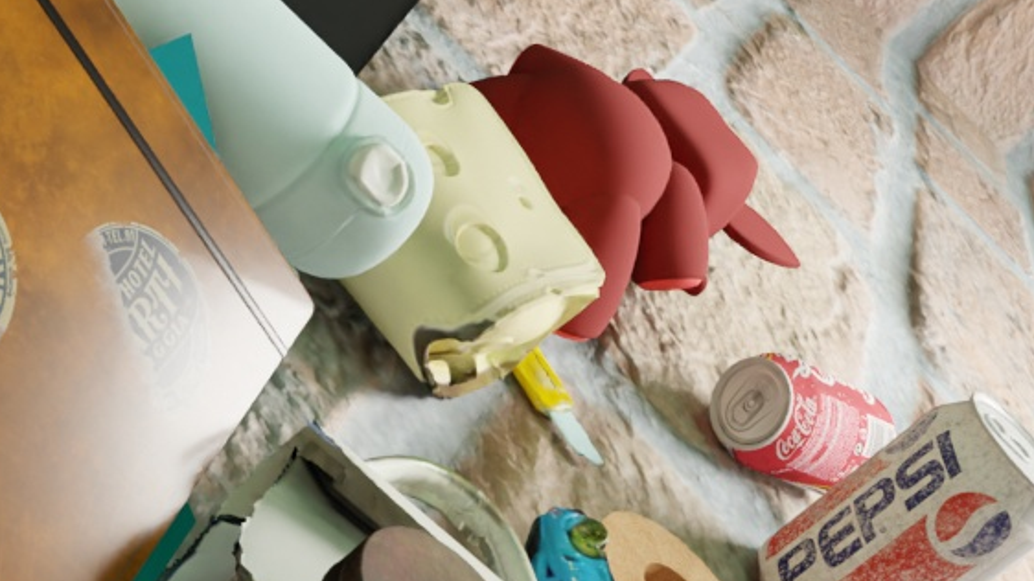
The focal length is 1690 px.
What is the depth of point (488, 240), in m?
0.677
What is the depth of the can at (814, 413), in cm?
92.0
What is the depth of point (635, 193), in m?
0.838
